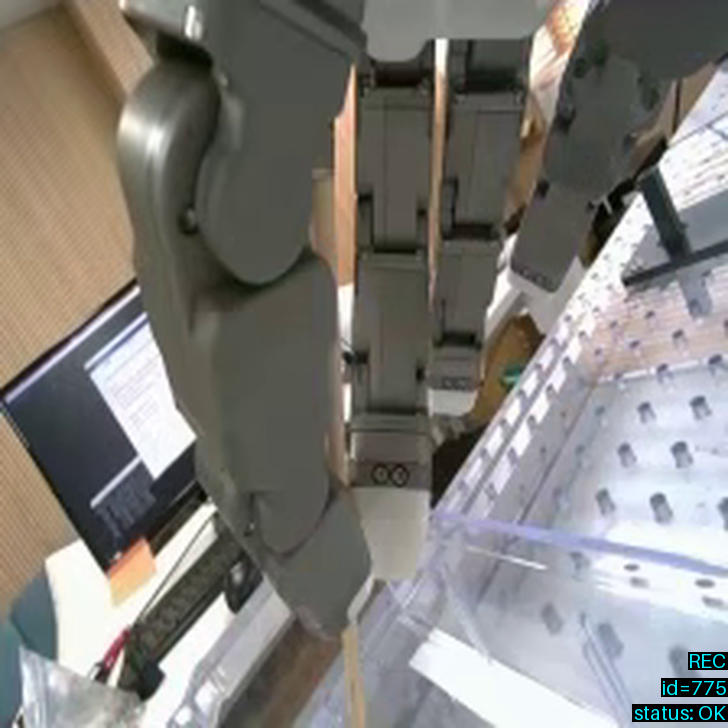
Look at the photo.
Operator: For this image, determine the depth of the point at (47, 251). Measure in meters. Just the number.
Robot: 2.200
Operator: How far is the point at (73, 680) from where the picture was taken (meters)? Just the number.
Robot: 0.490
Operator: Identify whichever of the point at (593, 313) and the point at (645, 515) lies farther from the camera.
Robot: point at (593, 313)
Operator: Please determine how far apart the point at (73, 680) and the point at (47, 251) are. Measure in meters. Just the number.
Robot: 2.240
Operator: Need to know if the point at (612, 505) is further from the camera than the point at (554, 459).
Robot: no
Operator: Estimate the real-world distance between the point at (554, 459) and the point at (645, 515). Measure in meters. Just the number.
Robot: 0.068
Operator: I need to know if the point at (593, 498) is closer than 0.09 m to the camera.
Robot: no
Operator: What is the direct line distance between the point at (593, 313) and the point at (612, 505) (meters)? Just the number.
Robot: 0.170
